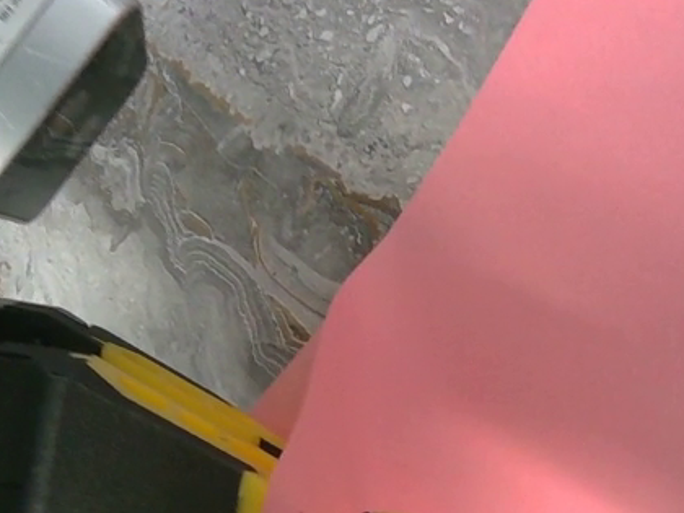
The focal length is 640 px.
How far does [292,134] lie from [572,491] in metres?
0.116

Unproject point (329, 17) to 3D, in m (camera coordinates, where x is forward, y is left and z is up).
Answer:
(0.183, 0.004, 0.067)

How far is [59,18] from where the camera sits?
9.6cm

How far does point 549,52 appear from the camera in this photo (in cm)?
14.7

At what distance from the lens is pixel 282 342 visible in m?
0.176

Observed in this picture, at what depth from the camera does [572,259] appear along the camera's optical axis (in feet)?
0.450

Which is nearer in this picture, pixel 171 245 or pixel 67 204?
pixel 171 245

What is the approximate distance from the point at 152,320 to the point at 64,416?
12.0cm

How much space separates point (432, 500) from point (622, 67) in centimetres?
10.2

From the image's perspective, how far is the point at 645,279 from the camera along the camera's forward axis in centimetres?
12.9

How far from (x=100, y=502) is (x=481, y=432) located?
0.278 ft

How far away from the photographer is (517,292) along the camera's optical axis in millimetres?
142

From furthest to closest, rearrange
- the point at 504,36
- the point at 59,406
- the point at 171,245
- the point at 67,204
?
the point at 67,204 → the point at 171,245 → the point at 504,36 → the point at 59,406

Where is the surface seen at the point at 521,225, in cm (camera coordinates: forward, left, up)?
(14.4, -3.9, 0.7)

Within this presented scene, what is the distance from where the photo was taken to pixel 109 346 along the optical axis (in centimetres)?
13.4

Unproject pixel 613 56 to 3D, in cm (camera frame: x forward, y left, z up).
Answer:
(13.9, -5.6, 4.1)

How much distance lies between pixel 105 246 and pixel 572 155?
16.1 centimetres

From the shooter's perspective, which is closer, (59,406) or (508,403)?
(59,406)

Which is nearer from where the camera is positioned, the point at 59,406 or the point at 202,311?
the point at 59,406

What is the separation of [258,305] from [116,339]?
48mm

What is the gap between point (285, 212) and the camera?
0.596 feet

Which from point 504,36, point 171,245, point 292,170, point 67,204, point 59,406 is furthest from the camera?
point 67,204

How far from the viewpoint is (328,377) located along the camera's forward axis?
0.164 m
